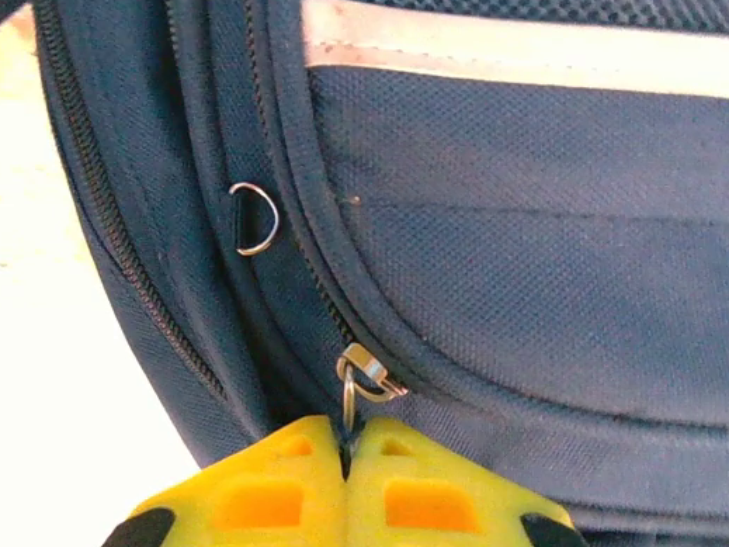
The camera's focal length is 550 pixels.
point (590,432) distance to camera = 9 centimeters
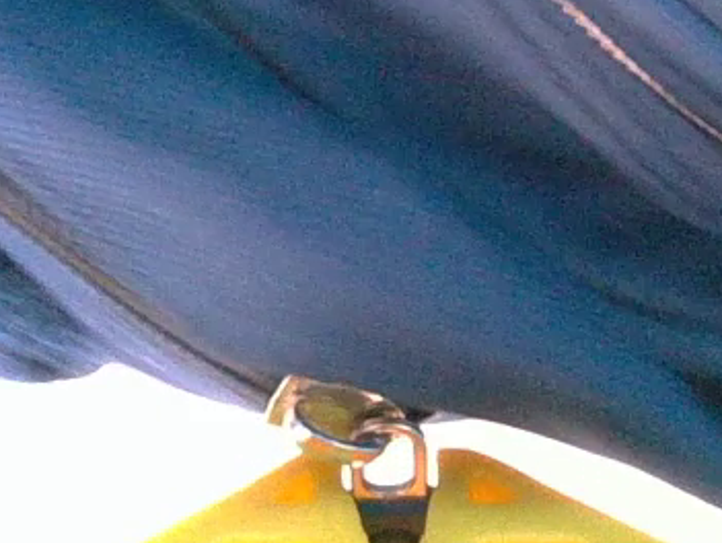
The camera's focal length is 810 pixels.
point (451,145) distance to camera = 10 centimeters
